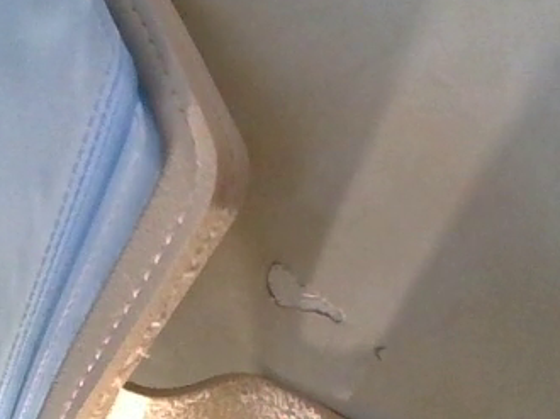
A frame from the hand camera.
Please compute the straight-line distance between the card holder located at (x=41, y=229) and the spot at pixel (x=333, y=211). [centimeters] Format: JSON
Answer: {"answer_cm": 4.7}
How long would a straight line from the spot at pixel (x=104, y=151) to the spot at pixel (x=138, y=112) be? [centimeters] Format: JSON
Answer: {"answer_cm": 0.8}
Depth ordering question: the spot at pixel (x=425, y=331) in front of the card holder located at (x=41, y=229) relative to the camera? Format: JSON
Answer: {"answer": true}
